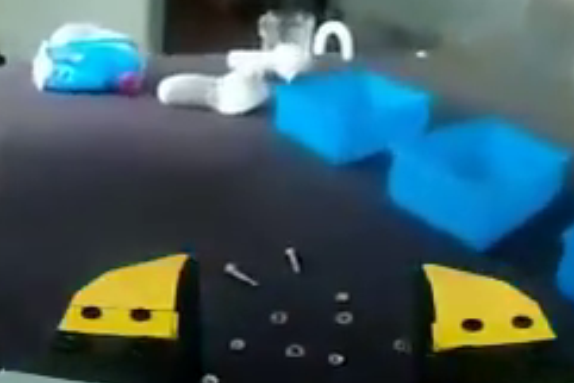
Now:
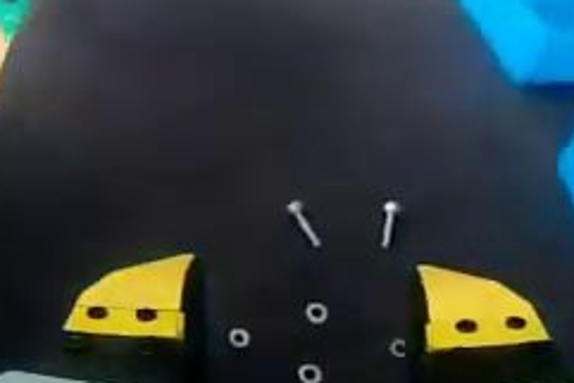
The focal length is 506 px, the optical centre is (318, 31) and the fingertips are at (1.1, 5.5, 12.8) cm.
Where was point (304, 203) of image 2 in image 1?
[235, 263]
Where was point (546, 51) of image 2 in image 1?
[351, 134]
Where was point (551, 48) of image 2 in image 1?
[354, 131]
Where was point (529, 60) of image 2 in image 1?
[342, 145]
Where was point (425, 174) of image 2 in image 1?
[301, 232]
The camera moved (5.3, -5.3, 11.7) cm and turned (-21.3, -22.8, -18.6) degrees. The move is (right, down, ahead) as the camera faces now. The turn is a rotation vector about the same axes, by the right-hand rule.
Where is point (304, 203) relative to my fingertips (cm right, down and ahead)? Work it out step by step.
In image 1: (235, 263)
Lens distortion: too large to triangulate
Depth ≈ 24.0 cm
Right of the camera ≈ -0.7 cm
Down from the camera ≈ 8.5 cm
Offset = (right, down, depth) - fingertips = (-0.7, 8.5, 24.0) - (1.1, 5.5, 12.8) = (-1.8, 3.0, 11.2) cm
Would closing now pinch that exact spot? no
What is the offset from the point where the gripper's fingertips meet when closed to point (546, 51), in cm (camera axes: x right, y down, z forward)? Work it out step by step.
In image 1: (351, 134)
Lens distortion: noticeable, but triangulation still works here
Corrected for the turn = (351, 134) rotated by (21.3, 22.8, 18.6) degrees = (560, -13)
Shift in y = -13 - 51 = -64 px
Pixels from centre = -13 - 31 = -44 px
Depth = (focal length * move down - pixels from centre * move ahead) / shift = (506 * (-5.3) - (-44) * 11.7) / (-64) = (-2681.8 - (-514.8)) / (-64) = -2167 / (-64) = 33.9 cm
Right of the camera ≈ 16.4 cm
Down from the camera ≈ 1.4 cm
Offset = (right, down, depth) - fingertips = (16.4, 1.4, 33.9) - (1.1, 5.5, 12.8) = (15.3, -4.1, 21.1) cm
Would closing now pinch that exact spot? no
